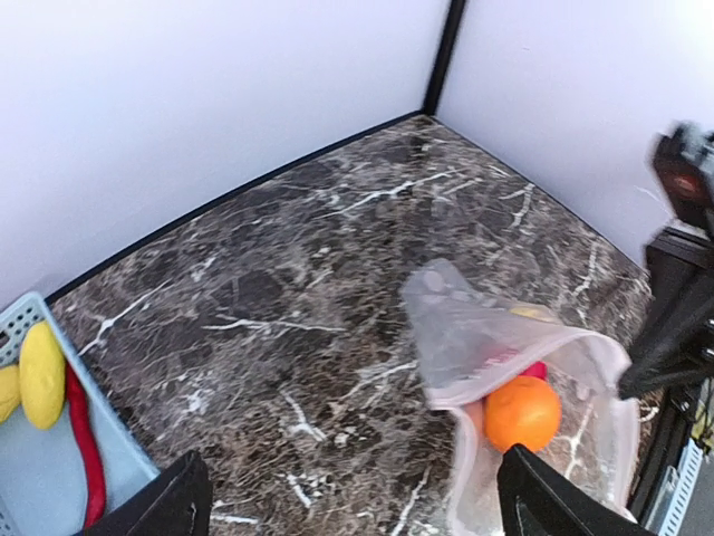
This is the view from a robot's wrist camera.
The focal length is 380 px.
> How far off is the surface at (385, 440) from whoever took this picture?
Roughly 37.6 cm.
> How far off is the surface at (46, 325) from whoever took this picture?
Roughly 32.8 cm.
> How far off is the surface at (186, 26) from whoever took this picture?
Roughly 36.7 cm.
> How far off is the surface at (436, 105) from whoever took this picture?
Roughly 85.6 cm.
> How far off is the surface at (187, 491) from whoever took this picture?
Roughly 7.8 cm.
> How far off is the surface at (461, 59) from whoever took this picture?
Roughly 74.9 cm.
